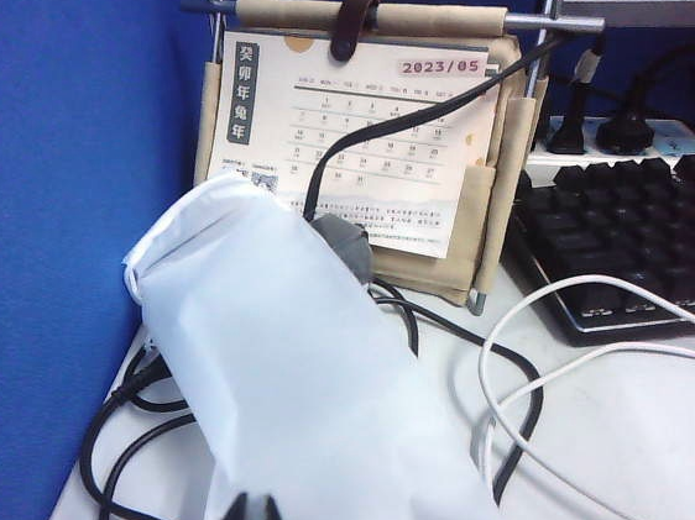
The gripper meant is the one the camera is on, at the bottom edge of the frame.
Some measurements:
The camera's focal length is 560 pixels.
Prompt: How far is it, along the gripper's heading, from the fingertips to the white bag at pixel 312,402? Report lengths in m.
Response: 0.10

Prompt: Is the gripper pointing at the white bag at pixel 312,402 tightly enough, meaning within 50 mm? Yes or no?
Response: no

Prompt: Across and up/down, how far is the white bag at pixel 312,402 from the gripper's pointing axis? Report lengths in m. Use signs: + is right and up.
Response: [0.01, -0.07]

